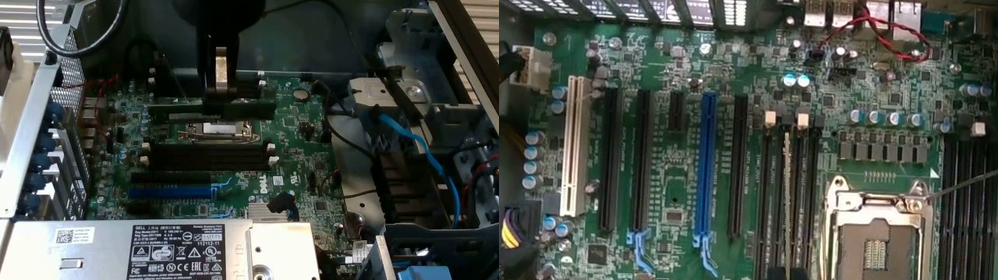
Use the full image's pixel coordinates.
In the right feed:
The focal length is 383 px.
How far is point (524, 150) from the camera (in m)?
0.24
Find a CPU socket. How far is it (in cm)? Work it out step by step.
Pixel: (877, 248)
Opposite edges: (821, 244), (931, 249)
Apparent size = sqrt((931 - 821)^2 + (249 - 244)^2) = 110 px
True size: about 7.6 cm
Depth = focal length * true size / apparent size = 383 * 7.6 / 110 = 26.5 cm
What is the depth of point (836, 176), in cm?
25.5
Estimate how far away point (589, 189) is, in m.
0.23
